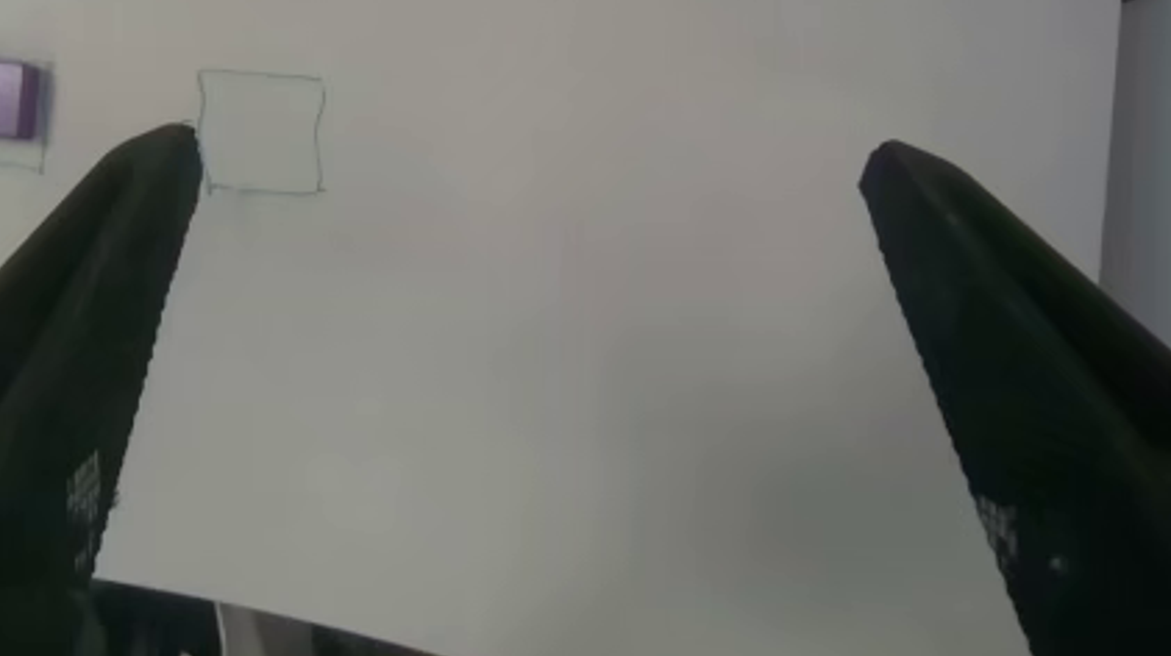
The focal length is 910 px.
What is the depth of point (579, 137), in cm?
37.1
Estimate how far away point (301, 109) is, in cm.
36.4
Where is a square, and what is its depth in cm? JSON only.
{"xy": [260, 107], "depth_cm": 36.3}
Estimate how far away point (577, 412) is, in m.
0.374
